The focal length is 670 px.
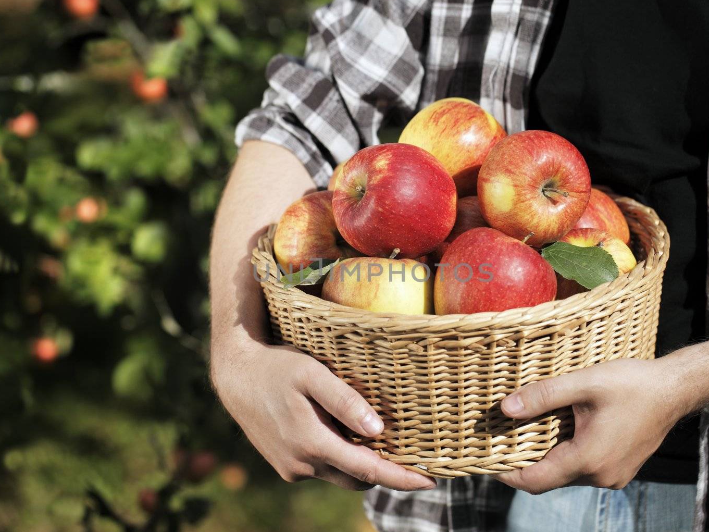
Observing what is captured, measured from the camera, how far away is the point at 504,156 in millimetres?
1107

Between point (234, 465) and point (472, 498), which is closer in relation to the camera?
point (472, 498)

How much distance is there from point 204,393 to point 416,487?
5.15ft

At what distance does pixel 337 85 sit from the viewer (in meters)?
1.49

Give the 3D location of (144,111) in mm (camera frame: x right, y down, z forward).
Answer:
(-778, -572, 2489)

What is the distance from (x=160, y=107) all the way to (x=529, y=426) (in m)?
1.94

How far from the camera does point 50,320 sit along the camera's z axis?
2.57 metres

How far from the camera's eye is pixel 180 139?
2.49 metres

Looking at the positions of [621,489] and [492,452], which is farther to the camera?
[621,489]

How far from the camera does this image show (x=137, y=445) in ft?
9.23

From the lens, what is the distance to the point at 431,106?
4.25 feet

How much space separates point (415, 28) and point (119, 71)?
62.7 inches

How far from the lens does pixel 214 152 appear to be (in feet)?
7.61

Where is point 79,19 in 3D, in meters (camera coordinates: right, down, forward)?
(-0.97, -0.87, 2.37)

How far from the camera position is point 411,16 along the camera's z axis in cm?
147

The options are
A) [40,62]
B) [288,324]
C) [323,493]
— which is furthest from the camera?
[323,493]

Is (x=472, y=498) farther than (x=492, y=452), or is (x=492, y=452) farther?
(x=472, y=498)

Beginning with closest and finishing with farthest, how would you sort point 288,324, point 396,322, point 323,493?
point 396,322, point 288,324, point 323,493

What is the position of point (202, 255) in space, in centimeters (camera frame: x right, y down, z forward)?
(-52, -4, 231)

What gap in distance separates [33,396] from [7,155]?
3.41 feet

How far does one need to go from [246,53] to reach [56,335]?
4.26 ft

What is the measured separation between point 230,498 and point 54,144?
151 centimetres

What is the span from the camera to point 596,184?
4.59ft
